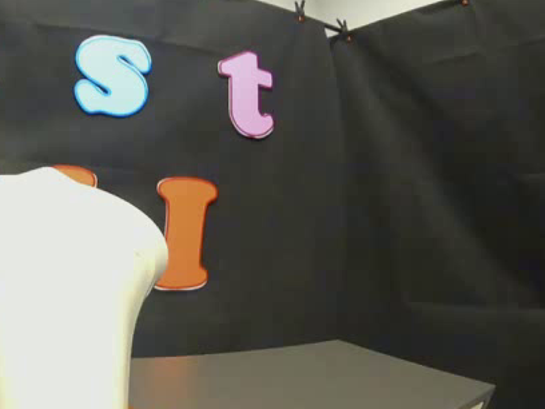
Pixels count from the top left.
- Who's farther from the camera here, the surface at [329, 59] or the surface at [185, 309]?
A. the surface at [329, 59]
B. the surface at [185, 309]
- A. the surface at [329, 59]
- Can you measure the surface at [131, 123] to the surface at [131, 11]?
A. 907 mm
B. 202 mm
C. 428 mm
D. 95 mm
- C. 428 mm
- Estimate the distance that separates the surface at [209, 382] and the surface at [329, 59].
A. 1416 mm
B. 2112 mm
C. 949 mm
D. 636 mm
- A. 1416 mm
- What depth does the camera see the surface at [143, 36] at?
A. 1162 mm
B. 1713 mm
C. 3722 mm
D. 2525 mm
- A. 1162 mm
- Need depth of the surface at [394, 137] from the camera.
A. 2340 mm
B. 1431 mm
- B. 1431 mm
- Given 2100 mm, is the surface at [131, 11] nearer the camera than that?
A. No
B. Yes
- B. Yes
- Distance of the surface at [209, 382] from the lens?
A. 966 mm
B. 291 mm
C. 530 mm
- C. 530 mm
